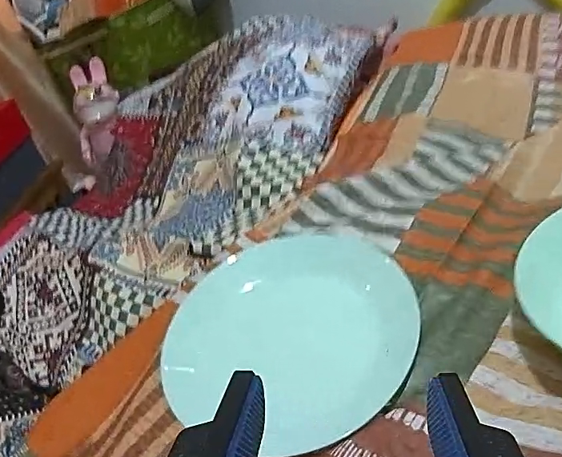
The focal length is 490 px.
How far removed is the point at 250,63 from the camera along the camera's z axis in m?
0.74

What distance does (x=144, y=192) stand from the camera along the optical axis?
2.611ft

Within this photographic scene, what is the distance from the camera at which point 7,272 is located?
702mm

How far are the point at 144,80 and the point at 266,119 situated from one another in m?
0.90

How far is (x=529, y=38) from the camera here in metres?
0.59

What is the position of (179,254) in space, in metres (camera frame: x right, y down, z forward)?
(-0.122, 0.029, 0.588)

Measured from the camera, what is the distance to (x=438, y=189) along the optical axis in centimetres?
44.4

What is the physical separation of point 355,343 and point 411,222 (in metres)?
0.12

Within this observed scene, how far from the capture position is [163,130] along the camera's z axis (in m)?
0.83

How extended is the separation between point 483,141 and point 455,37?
232 millimetres

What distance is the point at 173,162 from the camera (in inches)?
30.17

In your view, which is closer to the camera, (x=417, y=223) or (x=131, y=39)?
(x=417, y=223)

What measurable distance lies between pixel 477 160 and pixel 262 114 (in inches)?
12.16

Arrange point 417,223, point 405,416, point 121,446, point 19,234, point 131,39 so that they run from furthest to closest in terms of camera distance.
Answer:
1. point 131,39
2. point 19,234
3. point 417,223
4. point 121,446
5. point 405,416

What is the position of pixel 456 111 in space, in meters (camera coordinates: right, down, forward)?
(0.208, -0.144, 0.561)

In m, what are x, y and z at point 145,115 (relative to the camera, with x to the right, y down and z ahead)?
(-0.247, -0.205, 0.859)

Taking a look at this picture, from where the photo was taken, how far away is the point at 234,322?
1.197 ft

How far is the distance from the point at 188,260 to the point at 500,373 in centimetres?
40.2

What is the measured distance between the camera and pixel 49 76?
149.6 centimetres

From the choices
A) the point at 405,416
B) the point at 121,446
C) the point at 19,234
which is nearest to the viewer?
the point at 405,416

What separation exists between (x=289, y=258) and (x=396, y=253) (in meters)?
0.08

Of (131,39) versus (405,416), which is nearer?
(405,416)

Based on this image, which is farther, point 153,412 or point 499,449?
point 153,412
